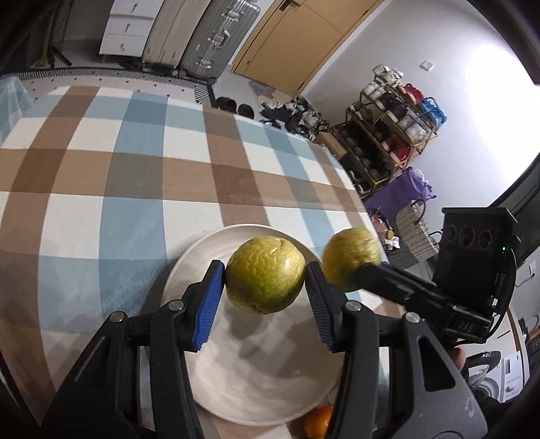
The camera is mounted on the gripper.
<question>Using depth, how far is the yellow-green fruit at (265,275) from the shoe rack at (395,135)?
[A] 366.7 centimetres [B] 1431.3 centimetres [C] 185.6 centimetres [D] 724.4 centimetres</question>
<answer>[C]</answer>
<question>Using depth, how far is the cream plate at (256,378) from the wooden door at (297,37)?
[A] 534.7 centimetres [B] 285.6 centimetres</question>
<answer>[B]</answer>
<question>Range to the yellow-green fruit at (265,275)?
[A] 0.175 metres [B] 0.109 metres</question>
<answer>[B]</answer>
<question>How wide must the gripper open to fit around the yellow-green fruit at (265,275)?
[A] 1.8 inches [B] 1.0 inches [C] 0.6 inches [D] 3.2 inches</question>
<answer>[A]</answer>
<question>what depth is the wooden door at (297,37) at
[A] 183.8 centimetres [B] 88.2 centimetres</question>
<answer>[A]</answer>
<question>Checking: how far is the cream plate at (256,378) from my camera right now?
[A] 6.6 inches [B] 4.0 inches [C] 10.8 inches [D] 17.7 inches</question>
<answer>[A]</answer>
